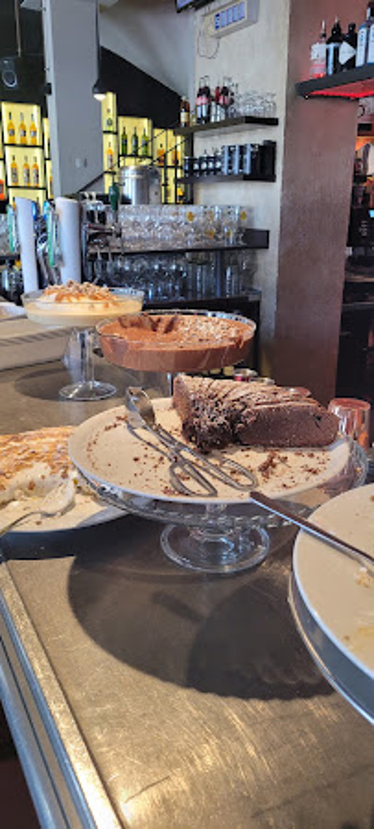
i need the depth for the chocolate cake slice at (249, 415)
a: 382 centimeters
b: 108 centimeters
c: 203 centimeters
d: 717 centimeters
b
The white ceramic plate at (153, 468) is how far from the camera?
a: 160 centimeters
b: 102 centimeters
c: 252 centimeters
b
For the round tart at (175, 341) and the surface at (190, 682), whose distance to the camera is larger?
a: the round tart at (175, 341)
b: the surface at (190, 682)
a
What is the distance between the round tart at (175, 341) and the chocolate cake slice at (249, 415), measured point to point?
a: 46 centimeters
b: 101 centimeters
a
